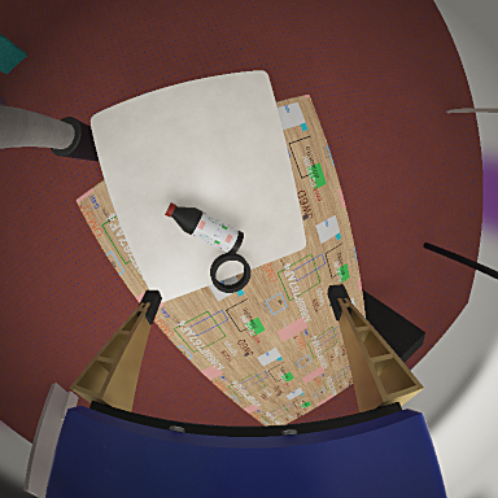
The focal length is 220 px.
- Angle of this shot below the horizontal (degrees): 66
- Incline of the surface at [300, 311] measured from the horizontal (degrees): 0
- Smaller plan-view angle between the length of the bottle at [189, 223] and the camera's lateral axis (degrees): 31
